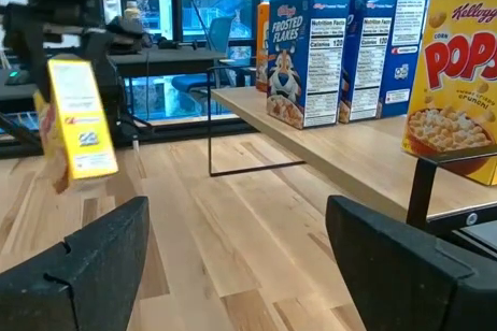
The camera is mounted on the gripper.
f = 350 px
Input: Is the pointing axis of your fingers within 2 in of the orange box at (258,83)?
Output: Nope
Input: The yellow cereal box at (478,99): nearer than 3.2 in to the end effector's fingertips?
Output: Nope
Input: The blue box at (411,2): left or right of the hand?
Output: Right
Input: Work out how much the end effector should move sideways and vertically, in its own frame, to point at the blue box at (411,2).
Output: Right: 7.2 in and up: 2.8 in
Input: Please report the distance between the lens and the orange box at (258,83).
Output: Approx. 20.5 in
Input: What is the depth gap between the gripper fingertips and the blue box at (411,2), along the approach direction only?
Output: Approx. 10.3 in
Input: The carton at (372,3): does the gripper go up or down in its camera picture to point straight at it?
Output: Up
